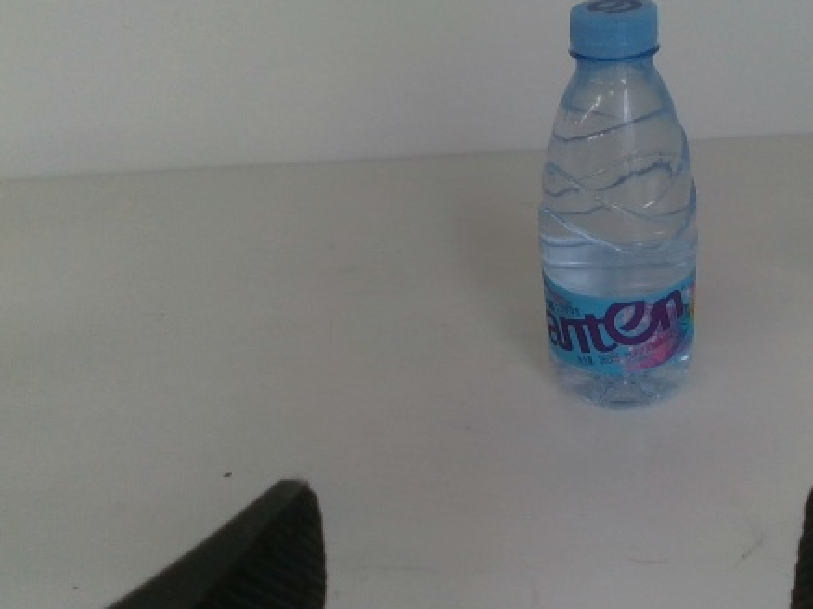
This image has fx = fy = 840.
Measured left/right from the fingertips, the bottle sits 3.0cm right.
In the wrist view, the vertical jog that puts the tool tip in line with the bottle is 0.6cm up.
In this image, the depth of the blue cap is roughly 28.2cm.
The sideways correction needed to align the end effector with the blue cap is 2.6cm right.
